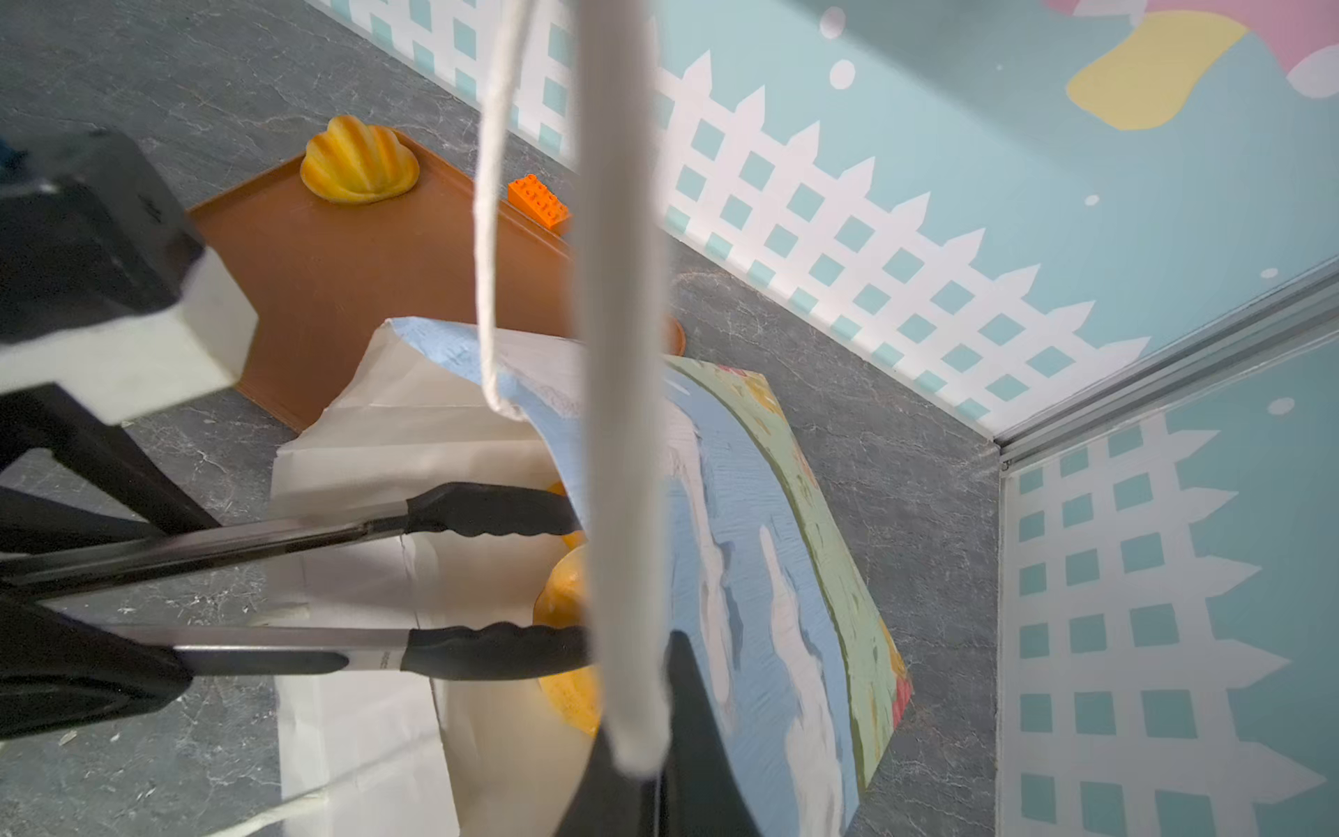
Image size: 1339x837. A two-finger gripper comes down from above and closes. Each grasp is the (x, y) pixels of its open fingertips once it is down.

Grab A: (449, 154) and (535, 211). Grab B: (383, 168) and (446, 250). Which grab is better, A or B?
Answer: A

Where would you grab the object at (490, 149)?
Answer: [[461, 278], [505, 284]]

